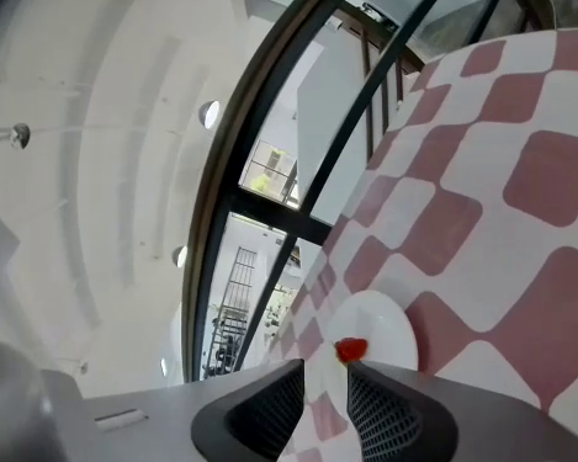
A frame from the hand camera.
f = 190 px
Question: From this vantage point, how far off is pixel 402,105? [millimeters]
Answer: 290 millimeters.

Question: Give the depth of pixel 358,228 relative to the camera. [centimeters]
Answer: 29.0 centimeters.

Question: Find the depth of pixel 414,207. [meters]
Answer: 0.188 meters.

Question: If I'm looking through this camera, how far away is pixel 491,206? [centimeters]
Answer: 10.1 centimeters.

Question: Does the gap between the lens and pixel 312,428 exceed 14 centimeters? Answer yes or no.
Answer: Yes.

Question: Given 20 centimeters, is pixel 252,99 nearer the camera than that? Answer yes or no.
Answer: No.

